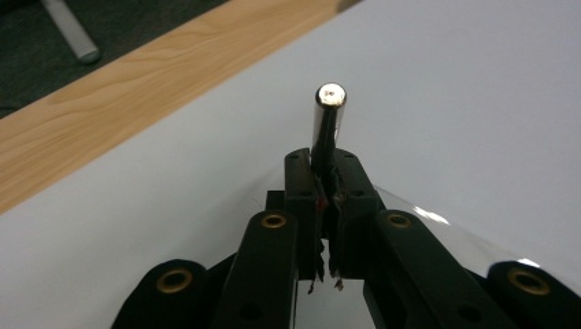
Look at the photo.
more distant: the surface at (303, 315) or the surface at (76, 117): The surface at (76, 117).
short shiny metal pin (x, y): (328, 117)
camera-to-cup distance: No cup visible.
